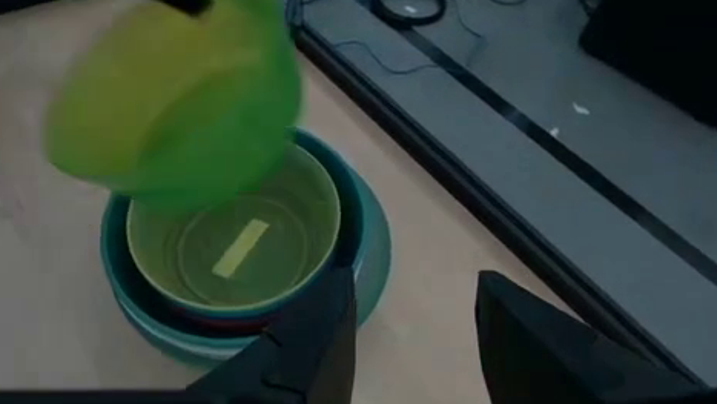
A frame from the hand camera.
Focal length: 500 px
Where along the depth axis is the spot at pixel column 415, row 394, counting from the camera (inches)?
13.3 inches

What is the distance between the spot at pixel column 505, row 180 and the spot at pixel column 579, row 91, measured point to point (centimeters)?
58.2 centimeters

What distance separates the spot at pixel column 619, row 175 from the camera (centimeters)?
160.3 centimeters

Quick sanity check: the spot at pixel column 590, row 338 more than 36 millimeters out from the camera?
Yes

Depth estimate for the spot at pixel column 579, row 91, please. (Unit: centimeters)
183.0 centimeters

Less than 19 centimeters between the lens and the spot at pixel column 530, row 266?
No

